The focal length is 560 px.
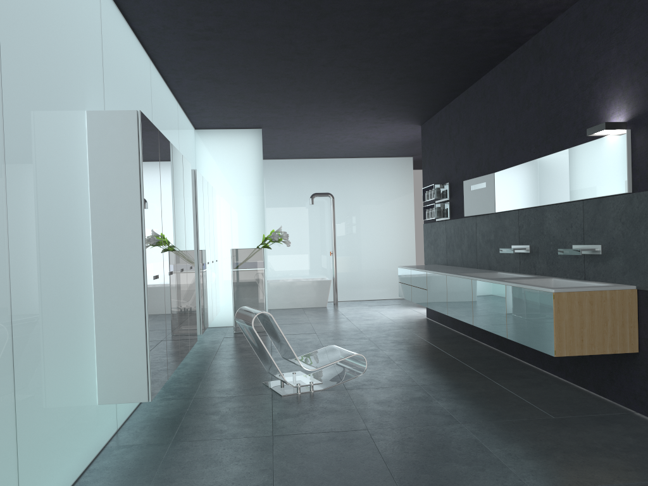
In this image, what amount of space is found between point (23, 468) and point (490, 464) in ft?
9.29

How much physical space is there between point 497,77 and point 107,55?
4.89 metres

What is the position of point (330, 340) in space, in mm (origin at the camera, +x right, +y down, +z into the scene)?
(105, 1346, 8827)

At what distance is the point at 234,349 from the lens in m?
8.34

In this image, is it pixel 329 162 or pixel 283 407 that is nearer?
pixel 283 407

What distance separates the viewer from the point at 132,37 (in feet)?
19.0

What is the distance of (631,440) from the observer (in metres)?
4.13

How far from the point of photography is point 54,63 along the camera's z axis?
360cm

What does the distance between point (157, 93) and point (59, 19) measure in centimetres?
335

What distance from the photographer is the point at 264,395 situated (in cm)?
572

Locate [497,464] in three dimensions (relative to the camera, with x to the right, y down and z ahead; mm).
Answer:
(1164, 1405, 3761)

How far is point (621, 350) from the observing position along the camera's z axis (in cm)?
467

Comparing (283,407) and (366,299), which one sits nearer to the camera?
(283,407)

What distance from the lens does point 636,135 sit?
4.63 m

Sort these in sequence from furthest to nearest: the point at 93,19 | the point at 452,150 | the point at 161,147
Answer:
the point at 452,150 > the point at 161,147 > the point at 93,19

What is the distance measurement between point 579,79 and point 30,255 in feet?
16.5

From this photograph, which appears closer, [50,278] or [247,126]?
[50,278]

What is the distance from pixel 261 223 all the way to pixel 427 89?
13.4 feet

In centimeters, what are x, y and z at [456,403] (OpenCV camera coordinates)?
(123, 138, 521)

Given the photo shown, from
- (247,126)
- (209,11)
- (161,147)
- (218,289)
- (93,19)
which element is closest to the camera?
(93,19)

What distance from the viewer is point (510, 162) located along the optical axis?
7038mm

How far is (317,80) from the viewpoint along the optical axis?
7740 mm

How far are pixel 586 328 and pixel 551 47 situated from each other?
10.2 ft
